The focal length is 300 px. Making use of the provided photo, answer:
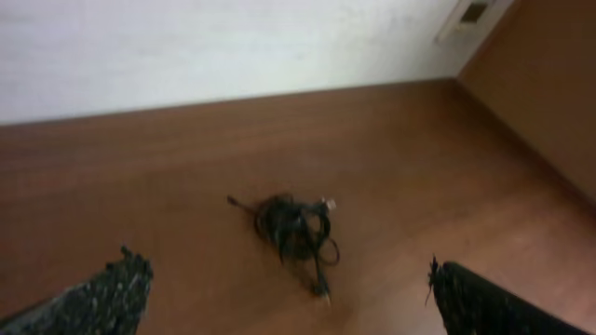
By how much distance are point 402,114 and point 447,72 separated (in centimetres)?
29.1

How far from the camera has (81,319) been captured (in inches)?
2.57

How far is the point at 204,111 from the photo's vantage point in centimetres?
62.3

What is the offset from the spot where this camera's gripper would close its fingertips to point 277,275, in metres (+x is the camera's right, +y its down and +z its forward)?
(-0.029, 0.124, 0.347)

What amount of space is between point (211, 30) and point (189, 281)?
0.401 m

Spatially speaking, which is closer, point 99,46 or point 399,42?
point 99,46

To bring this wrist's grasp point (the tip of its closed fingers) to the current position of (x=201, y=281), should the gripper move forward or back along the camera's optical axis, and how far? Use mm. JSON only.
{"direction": "forward", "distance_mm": 315}

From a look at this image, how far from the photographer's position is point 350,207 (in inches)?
22.01

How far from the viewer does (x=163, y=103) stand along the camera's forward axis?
58.1 centimetres

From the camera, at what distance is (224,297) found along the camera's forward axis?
0.405 meters

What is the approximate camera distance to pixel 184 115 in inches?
23.66

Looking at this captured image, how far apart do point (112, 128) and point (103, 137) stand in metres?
0.024

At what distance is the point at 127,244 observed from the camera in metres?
0.415

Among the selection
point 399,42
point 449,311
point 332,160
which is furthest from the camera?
point 399,42

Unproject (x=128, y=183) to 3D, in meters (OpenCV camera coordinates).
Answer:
(-0.268, 0.025, 0.475)

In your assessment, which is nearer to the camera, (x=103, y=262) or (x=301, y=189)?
(x=103, y=262)

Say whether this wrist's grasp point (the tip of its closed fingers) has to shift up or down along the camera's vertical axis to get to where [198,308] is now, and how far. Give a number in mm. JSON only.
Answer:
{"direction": "down", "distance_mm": 148}

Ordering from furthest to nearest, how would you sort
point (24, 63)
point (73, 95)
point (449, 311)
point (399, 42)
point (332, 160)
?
point (399, 42) → point (332, 160) → point (73, 95) → point (24, 63) → point (449, 311)

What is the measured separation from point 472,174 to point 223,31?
2.084 ft

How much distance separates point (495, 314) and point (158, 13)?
0.534 m

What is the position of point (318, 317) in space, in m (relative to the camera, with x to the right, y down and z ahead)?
(0.028, 0.208, 0.419)

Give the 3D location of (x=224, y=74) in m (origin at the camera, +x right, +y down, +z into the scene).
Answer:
(-0.145, -0.183, 0.593)

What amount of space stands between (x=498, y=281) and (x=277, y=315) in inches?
16.10

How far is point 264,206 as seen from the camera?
512mm

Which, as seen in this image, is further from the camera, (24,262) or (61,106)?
(61,106)

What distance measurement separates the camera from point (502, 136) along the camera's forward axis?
2.862 ft

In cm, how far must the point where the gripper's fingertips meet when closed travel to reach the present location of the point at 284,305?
36.0
